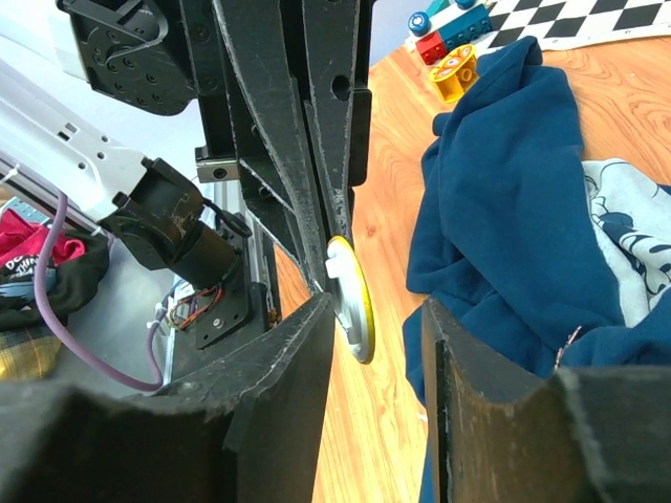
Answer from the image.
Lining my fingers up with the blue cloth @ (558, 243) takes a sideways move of 0.11 m to the right.
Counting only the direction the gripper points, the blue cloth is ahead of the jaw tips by 0.11 m.
